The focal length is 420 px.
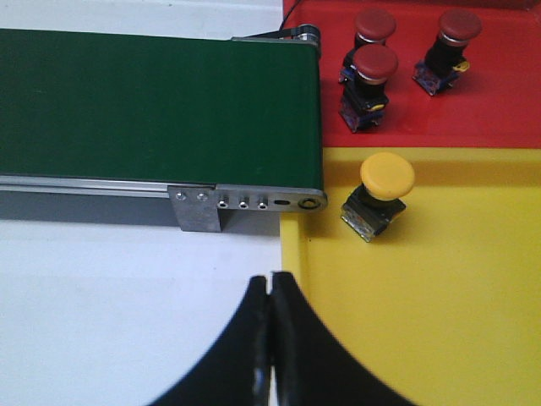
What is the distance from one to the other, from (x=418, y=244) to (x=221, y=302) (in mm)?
167

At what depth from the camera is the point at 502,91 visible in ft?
1.439

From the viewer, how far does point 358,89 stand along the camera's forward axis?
1.216ft

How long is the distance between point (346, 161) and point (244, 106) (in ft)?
0.323

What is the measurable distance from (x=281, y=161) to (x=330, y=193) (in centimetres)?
8.6

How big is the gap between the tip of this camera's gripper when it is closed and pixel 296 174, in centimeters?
18.6

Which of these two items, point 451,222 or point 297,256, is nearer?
point 297,256

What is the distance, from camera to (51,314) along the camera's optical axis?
0.312 meters

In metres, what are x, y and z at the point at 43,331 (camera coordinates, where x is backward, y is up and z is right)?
(-0.306, -0.101, -0.163)

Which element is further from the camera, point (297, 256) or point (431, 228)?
point (431, 228)

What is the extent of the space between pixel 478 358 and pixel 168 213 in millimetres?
262

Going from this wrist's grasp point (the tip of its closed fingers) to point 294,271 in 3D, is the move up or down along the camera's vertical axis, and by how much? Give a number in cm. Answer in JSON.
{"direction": "down", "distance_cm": 2.4}

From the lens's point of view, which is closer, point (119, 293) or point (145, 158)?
point (145, 158)

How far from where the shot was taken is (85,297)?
32.0 centimetres

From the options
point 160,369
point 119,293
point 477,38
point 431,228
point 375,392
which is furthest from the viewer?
point 477,38

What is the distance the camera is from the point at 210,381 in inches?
2.65

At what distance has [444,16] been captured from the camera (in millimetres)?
379

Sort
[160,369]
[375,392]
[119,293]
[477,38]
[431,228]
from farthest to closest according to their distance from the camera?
[477,38] → [431,228] → [119,293] → [160,369] → [375,392]

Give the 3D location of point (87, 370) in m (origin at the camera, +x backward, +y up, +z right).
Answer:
(-0.293, -0.124, -0.126)

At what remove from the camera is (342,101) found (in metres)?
0.402

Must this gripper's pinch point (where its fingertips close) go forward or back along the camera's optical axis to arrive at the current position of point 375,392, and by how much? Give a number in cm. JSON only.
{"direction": "back", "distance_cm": 5.4}

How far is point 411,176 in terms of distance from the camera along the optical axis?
11.36 inches

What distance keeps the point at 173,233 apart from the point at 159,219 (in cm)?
1.9

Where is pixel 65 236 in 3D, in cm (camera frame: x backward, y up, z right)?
(-34.5, -3.5, -16.6)

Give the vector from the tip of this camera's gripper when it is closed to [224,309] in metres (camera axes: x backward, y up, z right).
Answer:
(-0.201, -0.057, -0.036)

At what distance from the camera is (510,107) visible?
1.401 feet

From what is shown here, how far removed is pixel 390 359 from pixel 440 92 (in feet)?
0.905
